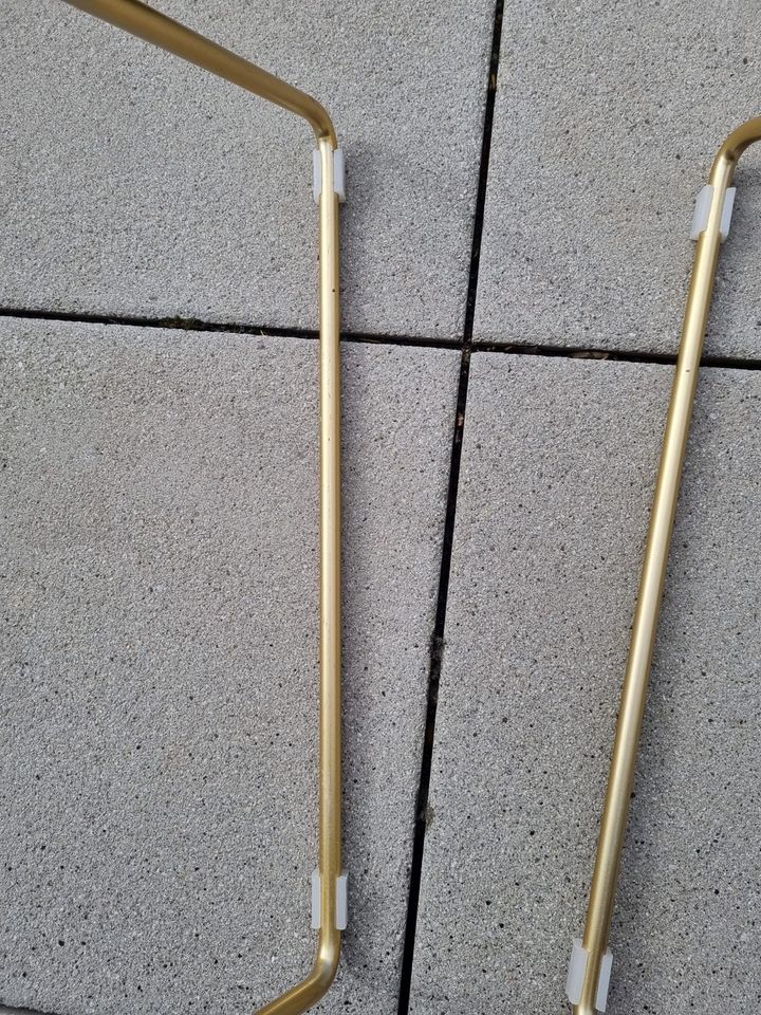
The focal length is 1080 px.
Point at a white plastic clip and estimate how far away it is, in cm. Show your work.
Pixel: (338, 901)
Opposite edges: (318, 870), (336, 929)
Span in pixels = sqrt((336 - 318)^2 + (929 - 870)^2) = 62 px
Actual span ≈ 4.1 cm
Depth = focal length * actual span / span in pixels = 1080 * 4.1 / 62 = 71.4 cm
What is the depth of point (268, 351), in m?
0.781
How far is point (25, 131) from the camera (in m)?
0.818
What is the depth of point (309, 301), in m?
0.786
